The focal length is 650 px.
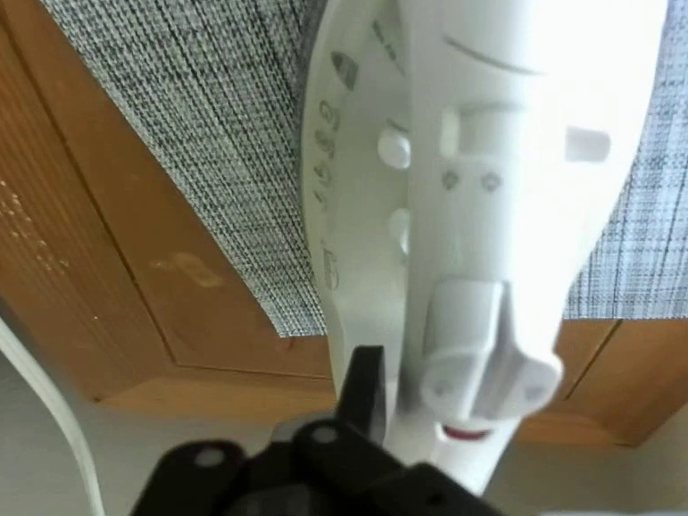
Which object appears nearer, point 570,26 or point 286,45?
point 570,26

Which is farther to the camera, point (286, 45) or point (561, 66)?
point (286, 45)

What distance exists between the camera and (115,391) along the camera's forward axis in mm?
489

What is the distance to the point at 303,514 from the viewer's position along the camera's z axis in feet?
0.38

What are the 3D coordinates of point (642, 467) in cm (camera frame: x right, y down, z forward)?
(23.5, 16.5, 48.5)

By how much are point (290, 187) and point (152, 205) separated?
2.69 inches

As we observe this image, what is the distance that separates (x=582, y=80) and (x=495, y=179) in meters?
0.02

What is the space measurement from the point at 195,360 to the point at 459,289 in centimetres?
34.2

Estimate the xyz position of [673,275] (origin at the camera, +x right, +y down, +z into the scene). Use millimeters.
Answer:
(156, 8, 292)

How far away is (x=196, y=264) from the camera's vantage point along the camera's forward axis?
347 mm

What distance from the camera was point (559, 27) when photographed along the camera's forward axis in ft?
0.35

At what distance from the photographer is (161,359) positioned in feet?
1.46

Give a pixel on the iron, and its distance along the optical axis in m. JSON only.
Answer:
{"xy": [477, 220], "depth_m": 0.119}

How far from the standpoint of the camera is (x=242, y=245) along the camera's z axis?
0.32m

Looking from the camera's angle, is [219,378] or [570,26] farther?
[219,378]

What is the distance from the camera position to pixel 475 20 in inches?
4.25

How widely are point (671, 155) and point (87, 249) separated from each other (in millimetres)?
275

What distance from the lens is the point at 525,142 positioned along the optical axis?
112mm
